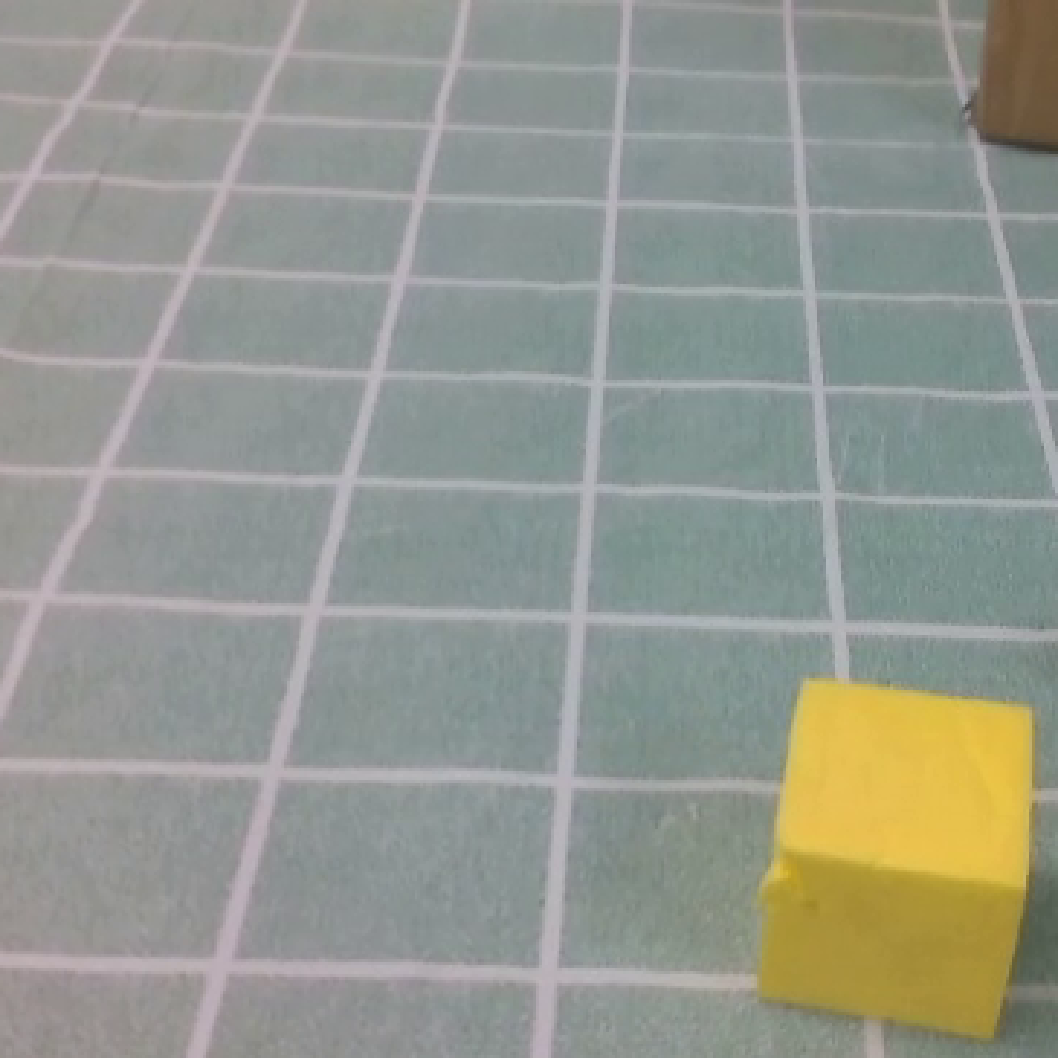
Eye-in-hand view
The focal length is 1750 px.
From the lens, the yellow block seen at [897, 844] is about 24 cm away.
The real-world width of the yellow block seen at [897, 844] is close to 3 cm.
